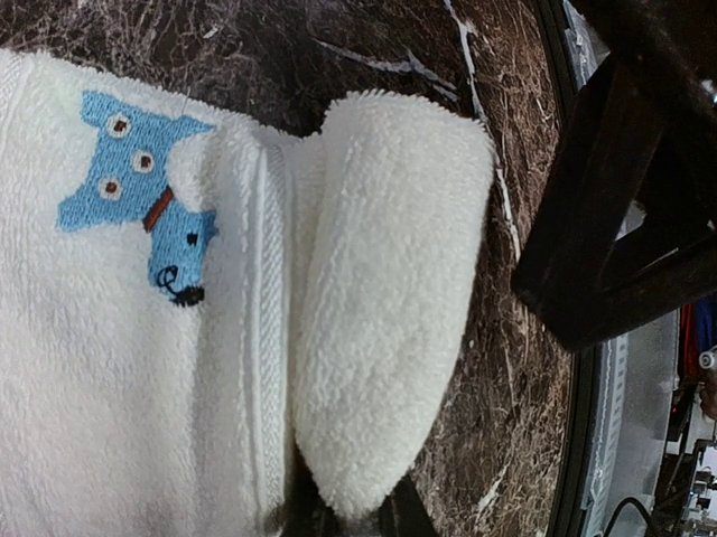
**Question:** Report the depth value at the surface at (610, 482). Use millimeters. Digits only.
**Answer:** 259

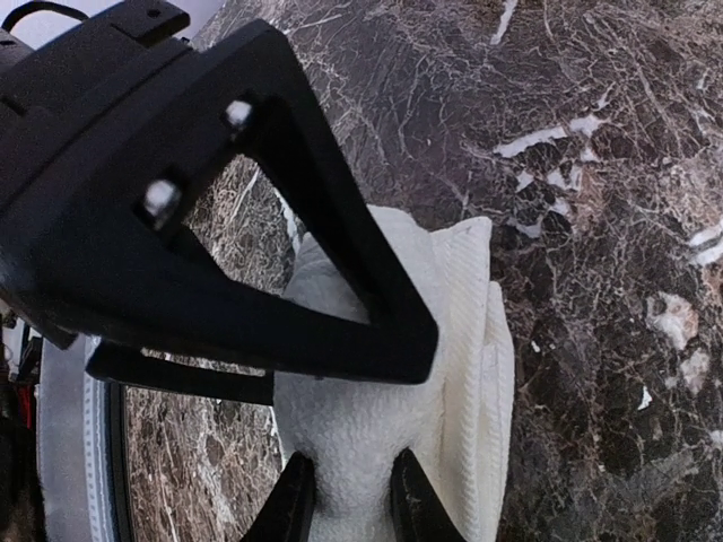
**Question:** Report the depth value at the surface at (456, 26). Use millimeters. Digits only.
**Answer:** 148

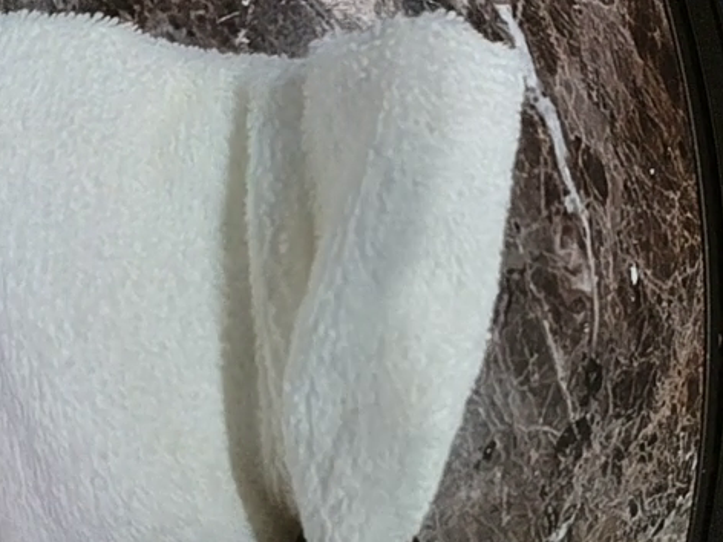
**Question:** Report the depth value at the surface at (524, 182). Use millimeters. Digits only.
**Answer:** 124

